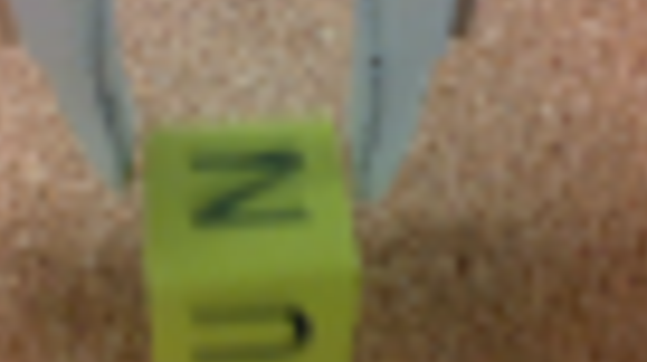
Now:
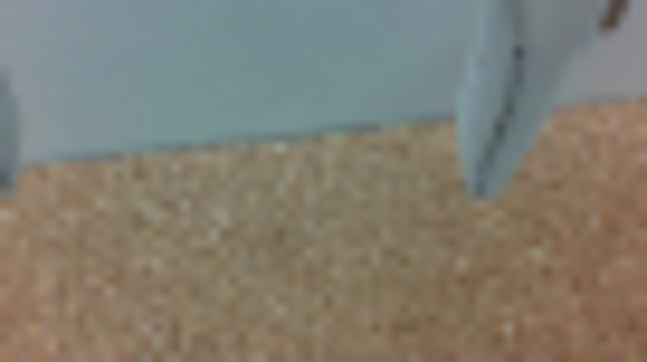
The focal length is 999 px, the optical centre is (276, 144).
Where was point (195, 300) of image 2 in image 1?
[135, 60]
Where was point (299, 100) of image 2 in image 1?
out of view
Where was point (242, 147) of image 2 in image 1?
out of view
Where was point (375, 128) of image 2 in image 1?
out of view
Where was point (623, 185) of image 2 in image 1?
out of view
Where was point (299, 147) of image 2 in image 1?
out of view
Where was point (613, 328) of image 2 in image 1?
out of view
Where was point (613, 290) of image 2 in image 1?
out of view
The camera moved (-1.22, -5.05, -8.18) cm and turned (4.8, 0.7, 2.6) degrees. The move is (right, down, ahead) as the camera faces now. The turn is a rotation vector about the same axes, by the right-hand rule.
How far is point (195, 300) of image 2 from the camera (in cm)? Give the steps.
In image 1: (135, 60)
Lens distortion: small
Without the rotation = (135, 60) rotated by (-4.8, -0.7, -2.6) degrees = (121, 151)
Parallax in y = 151 - 300 = -149 px
Pixels from centre = 151 - 144 = 7 px
Depth = (focal length * move down - pixels from centre * move ahead) / parallax = (999 * (-5.05) - 7 * (-8.18)) / (-149) = (-5044.95 - (-57.26)) / (-149) = -4987.69 / (-149) = 33.5 cm
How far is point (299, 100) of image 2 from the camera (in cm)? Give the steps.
In image 1: out of view, so can't triangulate
Depth by eye ≈ 39.1 cm
